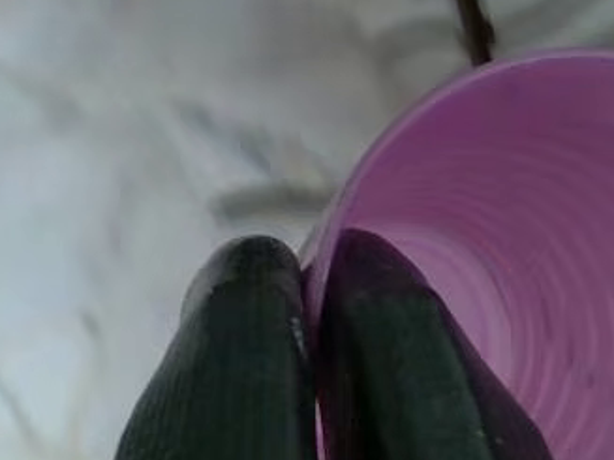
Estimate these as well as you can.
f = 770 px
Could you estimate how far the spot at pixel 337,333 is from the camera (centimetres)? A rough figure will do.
7

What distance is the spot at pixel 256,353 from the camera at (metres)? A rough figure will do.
0.06

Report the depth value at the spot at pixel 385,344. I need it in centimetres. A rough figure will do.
7

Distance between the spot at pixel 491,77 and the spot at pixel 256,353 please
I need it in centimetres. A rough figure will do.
4

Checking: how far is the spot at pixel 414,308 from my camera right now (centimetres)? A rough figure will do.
7

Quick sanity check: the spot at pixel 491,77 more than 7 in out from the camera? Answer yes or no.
No

